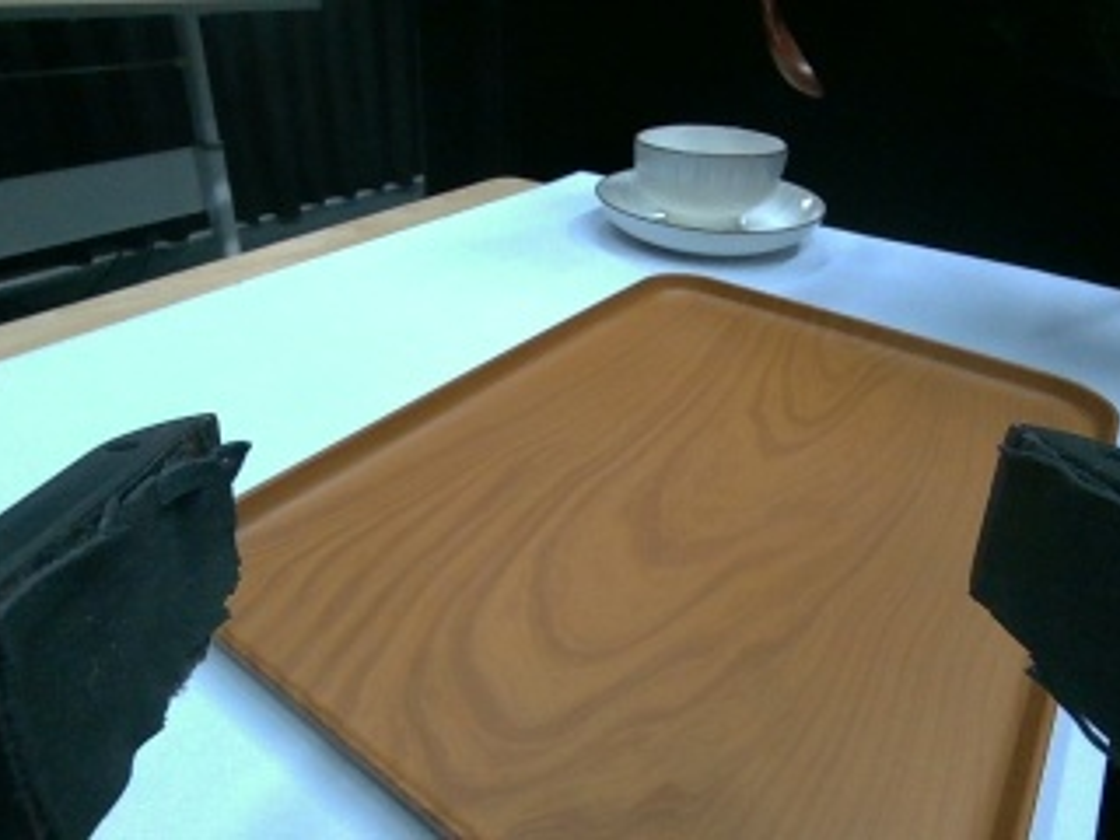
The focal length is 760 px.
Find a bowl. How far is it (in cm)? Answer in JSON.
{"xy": [708, 169], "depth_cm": 54.8}
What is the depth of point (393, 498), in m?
0.312
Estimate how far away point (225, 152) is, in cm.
235.7
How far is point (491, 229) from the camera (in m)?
0.614
